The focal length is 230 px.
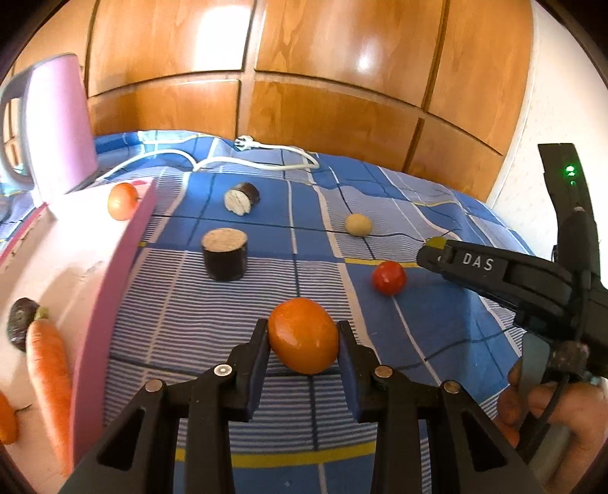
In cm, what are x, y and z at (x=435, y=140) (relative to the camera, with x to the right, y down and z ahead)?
(32.5, -30.1, 44.2)

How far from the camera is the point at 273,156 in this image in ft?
1.158

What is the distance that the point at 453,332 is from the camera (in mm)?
157

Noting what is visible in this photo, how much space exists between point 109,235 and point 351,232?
24.9cm

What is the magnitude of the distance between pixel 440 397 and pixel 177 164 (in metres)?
0.410

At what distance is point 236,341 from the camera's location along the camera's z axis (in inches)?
5.09

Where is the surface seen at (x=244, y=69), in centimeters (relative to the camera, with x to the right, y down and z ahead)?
(-10.7, -36.4, 31.3)

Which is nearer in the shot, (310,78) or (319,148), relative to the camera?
(310,78)

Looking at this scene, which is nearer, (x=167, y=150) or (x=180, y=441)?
(x=180, y=441)

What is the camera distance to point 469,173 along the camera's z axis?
509mm

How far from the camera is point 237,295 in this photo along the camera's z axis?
0.157m

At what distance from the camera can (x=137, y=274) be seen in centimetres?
14.9

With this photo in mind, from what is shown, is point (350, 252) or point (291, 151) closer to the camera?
point (350, 252)

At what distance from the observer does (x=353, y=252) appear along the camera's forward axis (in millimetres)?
221

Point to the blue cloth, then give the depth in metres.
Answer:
(436, 334), 0.155 metres

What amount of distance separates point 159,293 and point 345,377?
0.436 feet

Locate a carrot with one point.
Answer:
(49, 364)

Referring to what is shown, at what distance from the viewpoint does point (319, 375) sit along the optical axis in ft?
0.399

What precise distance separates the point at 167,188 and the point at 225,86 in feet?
0.833
